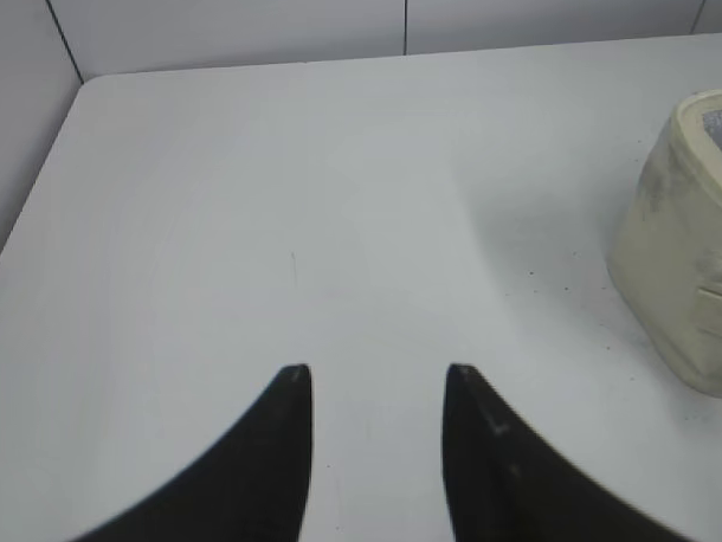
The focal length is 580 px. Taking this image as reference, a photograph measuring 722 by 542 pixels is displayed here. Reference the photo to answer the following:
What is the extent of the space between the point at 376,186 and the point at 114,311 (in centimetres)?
24.6

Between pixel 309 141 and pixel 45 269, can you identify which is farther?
pixel 309 141

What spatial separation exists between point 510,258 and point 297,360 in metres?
0.191

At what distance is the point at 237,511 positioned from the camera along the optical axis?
0.070 m

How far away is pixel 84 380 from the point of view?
16.07 inches

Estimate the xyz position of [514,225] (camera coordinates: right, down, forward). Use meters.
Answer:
(0.131, -0.039, 0.496)

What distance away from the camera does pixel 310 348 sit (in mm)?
419

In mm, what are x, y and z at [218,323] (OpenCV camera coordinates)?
(-106, 39, 437)

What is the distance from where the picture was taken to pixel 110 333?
43.4cm

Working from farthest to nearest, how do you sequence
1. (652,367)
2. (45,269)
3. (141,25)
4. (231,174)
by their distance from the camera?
(141,25) → (231,174) → (45,269) → (652,367)

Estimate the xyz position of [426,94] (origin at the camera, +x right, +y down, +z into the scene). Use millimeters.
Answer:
(72, -194, 632)

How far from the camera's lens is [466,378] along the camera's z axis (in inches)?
4.30

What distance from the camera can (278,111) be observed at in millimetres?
618

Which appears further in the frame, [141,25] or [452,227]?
[141,25]

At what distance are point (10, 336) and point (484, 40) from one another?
61.5 centimetres

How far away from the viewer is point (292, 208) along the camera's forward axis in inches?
20.37

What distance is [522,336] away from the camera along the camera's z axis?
42.2cm

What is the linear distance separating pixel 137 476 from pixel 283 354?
117 mm

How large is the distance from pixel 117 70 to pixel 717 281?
66.5cm

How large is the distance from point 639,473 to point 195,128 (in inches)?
19.63

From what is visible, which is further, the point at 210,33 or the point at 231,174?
the point at 210,33

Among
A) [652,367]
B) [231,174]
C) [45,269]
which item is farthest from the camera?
[231,174]

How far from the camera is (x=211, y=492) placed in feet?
0.245
